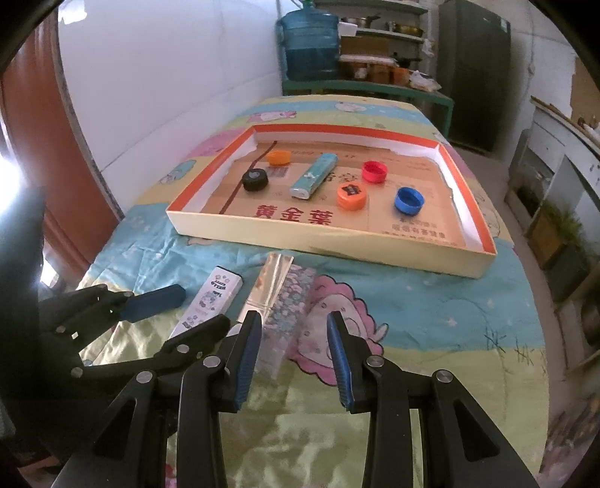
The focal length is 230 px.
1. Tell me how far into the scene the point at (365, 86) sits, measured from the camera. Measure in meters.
It's about 0.782m away.
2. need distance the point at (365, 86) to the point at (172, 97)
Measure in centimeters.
Looks like 85.5cm.
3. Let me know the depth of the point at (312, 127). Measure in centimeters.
Its depth is about 31.2cm.
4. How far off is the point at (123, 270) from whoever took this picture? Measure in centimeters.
Roughly 19.5cm from the viewpoint.
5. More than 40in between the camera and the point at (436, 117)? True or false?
true
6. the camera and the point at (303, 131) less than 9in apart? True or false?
false
